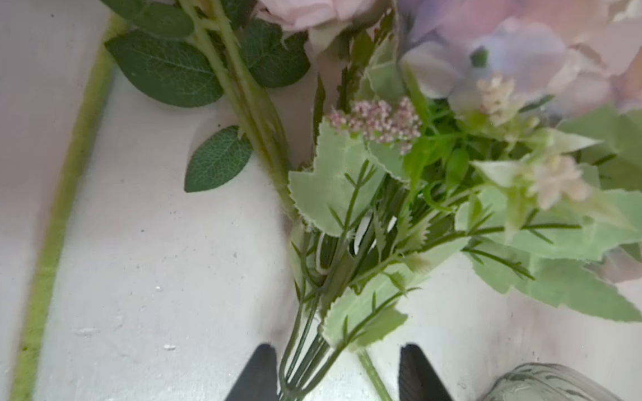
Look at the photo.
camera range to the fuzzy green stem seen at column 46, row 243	13.9 cm
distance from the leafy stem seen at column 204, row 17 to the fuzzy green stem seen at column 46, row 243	9.4 cm
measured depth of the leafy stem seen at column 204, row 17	13.5 cm
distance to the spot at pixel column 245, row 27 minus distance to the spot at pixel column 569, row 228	2.1 cm
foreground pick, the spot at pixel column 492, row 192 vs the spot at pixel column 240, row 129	The spot at pixel column 492, row 192
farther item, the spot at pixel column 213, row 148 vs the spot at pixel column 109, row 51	The spot at pixel column 213, row 148
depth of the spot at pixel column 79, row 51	13.7 cm
